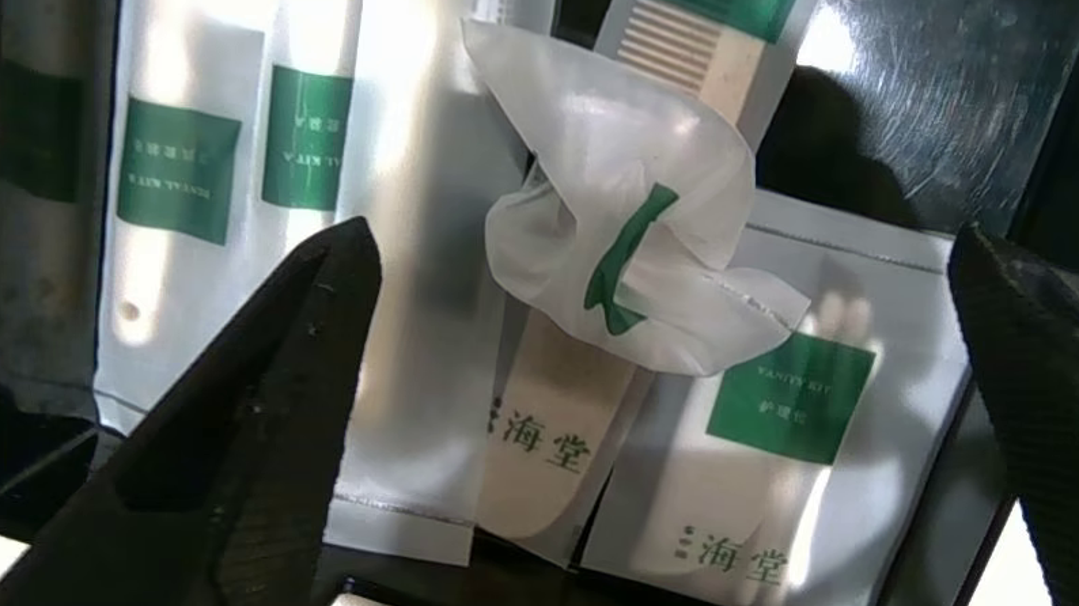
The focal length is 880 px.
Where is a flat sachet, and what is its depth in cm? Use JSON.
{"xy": [784, 409], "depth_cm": 18.9}
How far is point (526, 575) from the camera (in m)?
0.21
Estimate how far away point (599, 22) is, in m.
0.18
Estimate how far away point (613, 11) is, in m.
0.17
